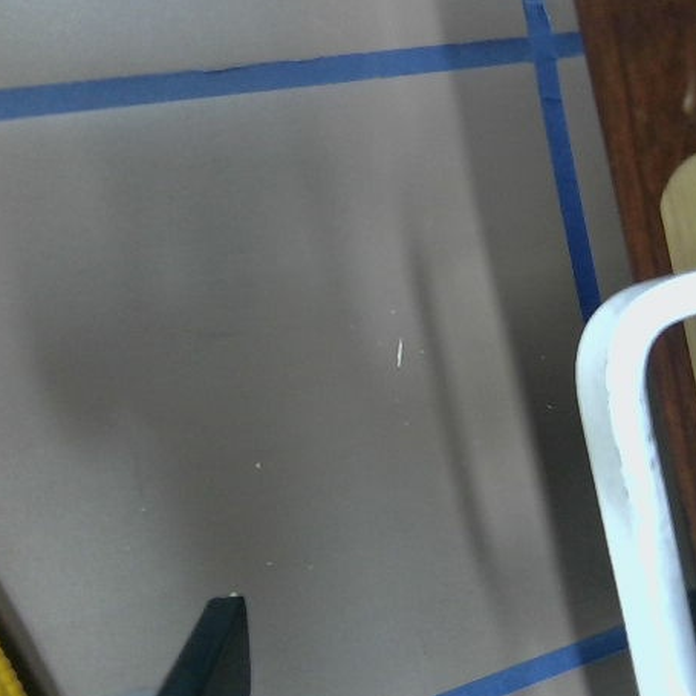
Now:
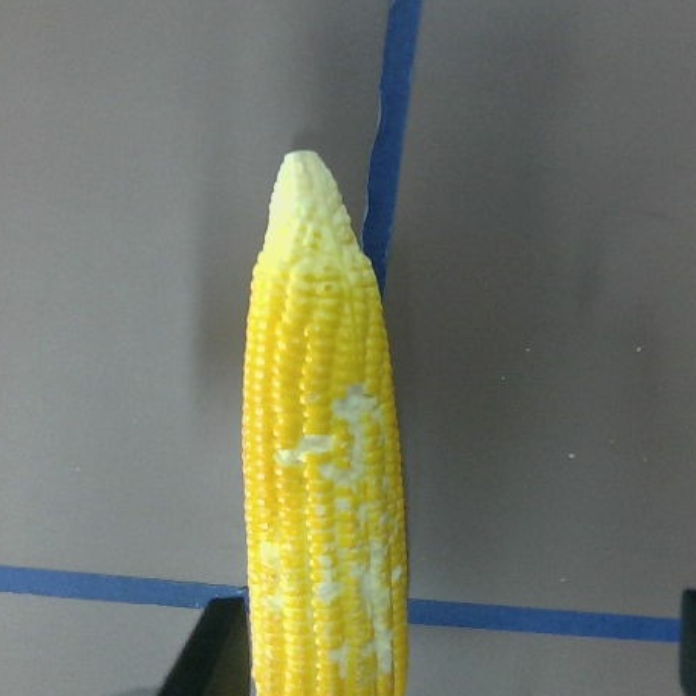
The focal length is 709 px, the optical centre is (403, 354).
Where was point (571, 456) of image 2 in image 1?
[236, 593]
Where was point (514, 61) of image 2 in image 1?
[15, 248]
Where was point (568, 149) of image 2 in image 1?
[105, 309]
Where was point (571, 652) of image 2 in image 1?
out of view
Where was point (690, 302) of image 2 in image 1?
[291, 402]
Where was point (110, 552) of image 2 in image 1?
out of view
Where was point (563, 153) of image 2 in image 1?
[102, 314]
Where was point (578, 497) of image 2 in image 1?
[262, 630]
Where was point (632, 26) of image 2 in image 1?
[122, 179]
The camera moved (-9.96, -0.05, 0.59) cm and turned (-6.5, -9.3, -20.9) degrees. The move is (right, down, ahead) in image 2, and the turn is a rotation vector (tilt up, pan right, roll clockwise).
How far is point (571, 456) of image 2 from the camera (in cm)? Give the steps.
Match in image 1: (236, 593)
Lens distortion: small
With the camera's turn undone = (236, 593) rotated by (6.5, 9.3, 20.9) degrees = (299, 452)
Disparity in x = 299 - 571 = -272 px
Pixels from centre = 299 - 403 = -104 px
Depth = (focal length * move right - pixels from centre * move ahead) / disparity = (709 * (-9.96) - (-104) * 0.59) / (-272) = (-7061.64 - (-61.36)) / (-272) = -7000.28 / (-272) = 25.7 cm
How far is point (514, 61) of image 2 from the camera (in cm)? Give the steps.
Match in image 1: (15, 248)
Lens distortion: small
With the camera's turn undone = (15, 248) rotated by (6.5, 9.3, 20.9) degrees = (215, 67)
Disparity in x = 215 - 514 = -299 px
Pixels from centre = 215 - 403 = -188 px
Depth = (focal length * move right - pixels from centre * move ahead) / disparity = (709 * (-9.96) - (-188) * 0.59) / (-299) = (-7061.64 - (-110.92)) / (-299) = -6950.72 / (-299) = 23.2 cm
